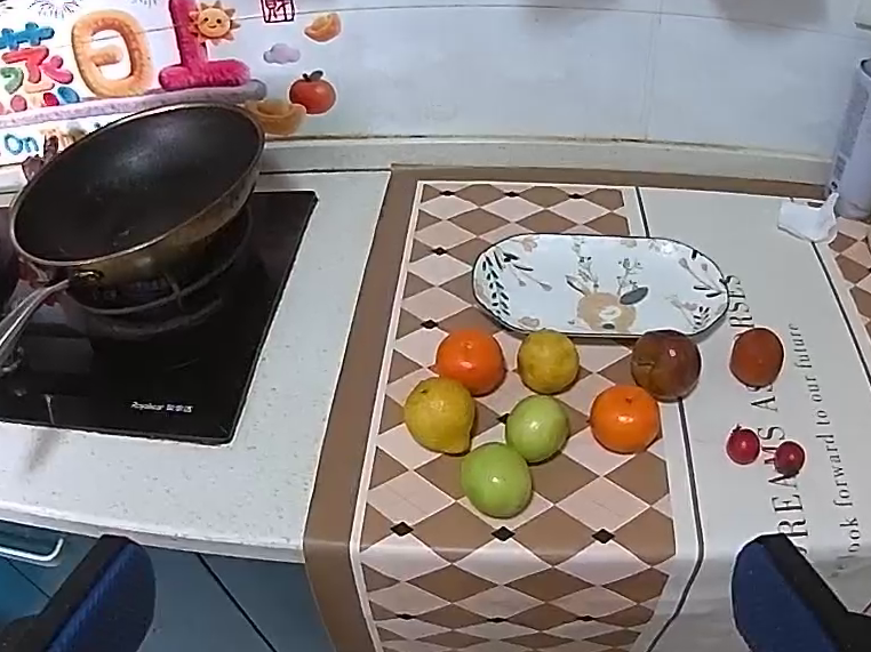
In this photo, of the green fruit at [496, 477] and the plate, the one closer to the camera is the green fruit.
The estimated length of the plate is 27.4 cm.
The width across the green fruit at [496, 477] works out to 5.6 cm.
